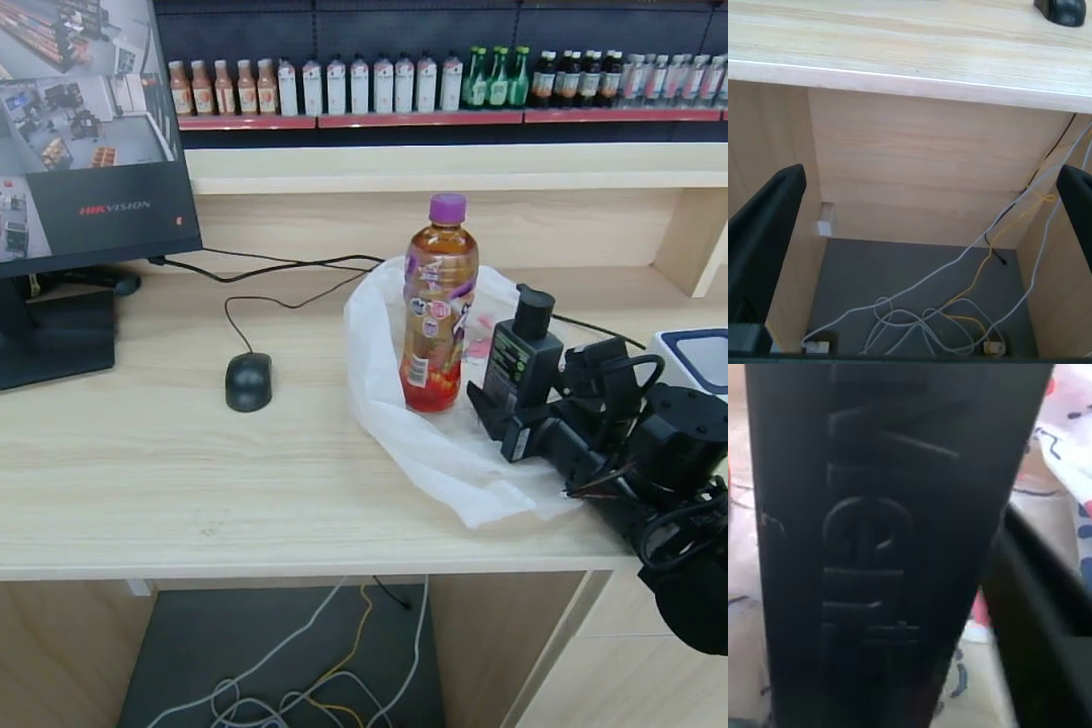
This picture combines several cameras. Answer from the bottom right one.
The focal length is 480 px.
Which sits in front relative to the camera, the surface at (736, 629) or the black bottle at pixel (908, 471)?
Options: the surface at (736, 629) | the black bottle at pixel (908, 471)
the black bottle at pixel (908, 471)
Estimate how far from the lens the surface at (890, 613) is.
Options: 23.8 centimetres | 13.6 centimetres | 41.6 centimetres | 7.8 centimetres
7.8 centimetres
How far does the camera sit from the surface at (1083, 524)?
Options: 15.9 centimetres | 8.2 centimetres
15.9 centimetres
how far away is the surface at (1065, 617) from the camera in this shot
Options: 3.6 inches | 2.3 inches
3.6 inches
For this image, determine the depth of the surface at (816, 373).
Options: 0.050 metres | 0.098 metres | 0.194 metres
0.050 metres
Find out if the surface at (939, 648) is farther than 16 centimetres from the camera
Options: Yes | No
No
